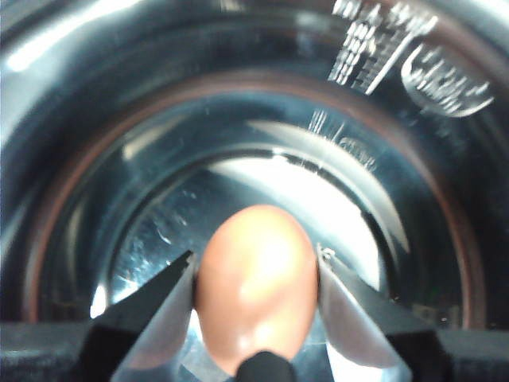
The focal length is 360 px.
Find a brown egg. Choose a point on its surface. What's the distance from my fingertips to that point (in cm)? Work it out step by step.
Where the fingertips would meet: pixel (260, 259), depth ≈ 13.4 cm
Brown egg: pixel (257, 282), depth ≈ 10.2 cm
Forward = object depth - fingertip depth = 10.2 - 13.4 = -3.2 cm
Right of the fingertips ≈ -0.1 cm
Down from the fingertips ≈ 0.0 cm
Straight-line distance = √(forward² + right² + down²) = √((-3.2)² + (-0.1)² + 0.0²) = 3.2 cm
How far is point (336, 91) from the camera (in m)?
0.141
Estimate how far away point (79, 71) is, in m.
0.109
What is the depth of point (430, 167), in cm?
14.0
